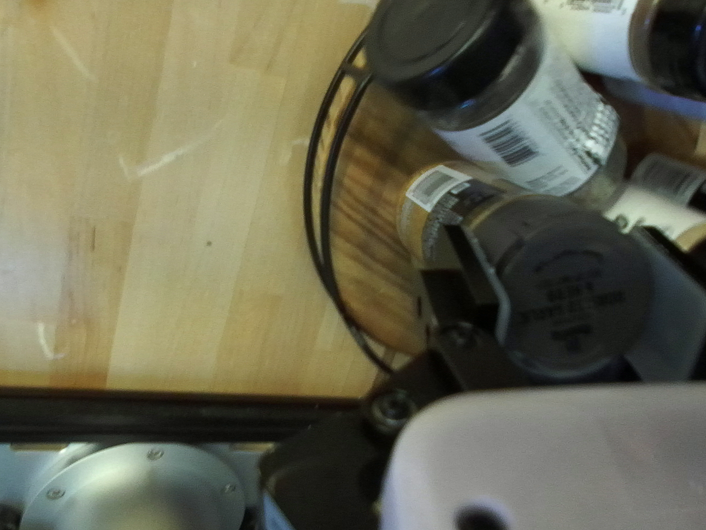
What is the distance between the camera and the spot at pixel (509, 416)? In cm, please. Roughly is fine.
Roughly 8cm from the viewpoint.
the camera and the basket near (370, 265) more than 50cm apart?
no
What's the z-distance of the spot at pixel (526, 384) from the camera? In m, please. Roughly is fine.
Depth: 0.10m.
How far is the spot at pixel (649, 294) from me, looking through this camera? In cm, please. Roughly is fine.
Estimated at 14cm.
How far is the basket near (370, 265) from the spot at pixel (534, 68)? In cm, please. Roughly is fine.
13cm or so.
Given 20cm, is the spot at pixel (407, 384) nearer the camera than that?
yes
